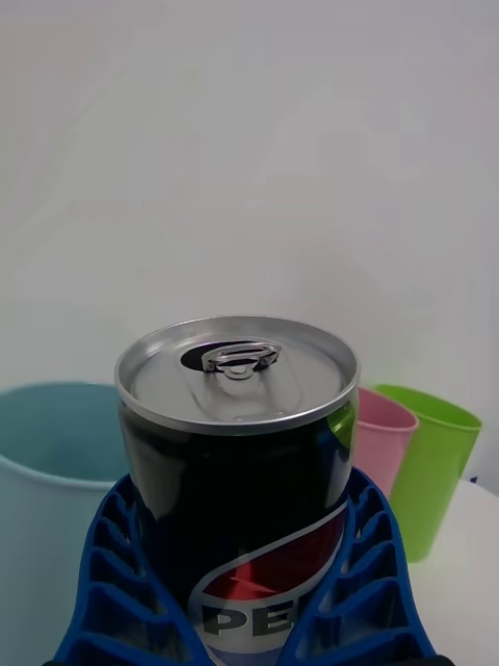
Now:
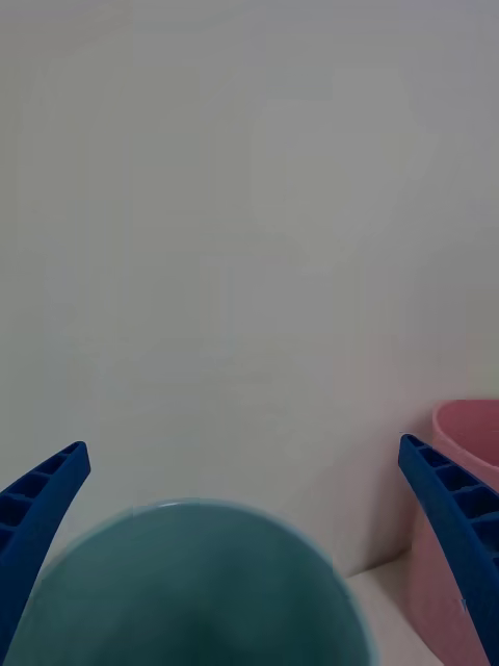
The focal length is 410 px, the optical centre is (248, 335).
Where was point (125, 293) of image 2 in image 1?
[87, 244]
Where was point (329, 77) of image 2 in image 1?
[249, 132]
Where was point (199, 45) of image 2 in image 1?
[166, 94]
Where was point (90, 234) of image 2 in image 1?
[71, 198]
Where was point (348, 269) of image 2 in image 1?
[249, 263]
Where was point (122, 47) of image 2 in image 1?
[115, 85]
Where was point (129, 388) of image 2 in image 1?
[77, 314]
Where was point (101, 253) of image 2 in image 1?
[76, 212]
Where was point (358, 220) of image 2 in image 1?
[260, 230]
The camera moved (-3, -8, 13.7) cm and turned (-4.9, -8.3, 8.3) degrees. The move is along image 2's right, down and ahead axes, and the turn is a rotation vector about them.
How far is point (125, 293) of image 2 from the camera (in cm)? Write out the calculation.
Same point in image 1: (87, 244)
Lens distortion: small
Without the rotation = (87, 244) rotated by (4.9, 8.3, -8.3) degrees = (136, 231)
Disparity in y = 231 − 293 = -62 px
Pixels from centre = 231 − 335 = -104 px
Depth = (focal length × move down − pixels from centre × move ahead) / disparity = (410 × (-8) − (-104) × 13.7) / (-62) = (-3280 − (-1424.8)) / (-62) = -1855.2 / (-62) = 29.9 cm
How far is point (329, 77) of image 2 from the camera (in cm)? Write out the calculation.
Same point in image 1: (249, 132)
Lens distortion: small
Without the rotation = (249, 132) rotated by (4.9, 8.3, -8.3) degrees = (276, 83)
Disparity in x = 276 − 329 = -53 px
Pixels from centre = 276 − 248 = 28 px
Depth = (focal length × move right − pixels from centre × move ahead) / disparity = (410 × (-3) − 28 × 13.7) / (-53) = (-1230 − 383.6) / (-53) = -1613.6 / (-53) = 30.4 cm
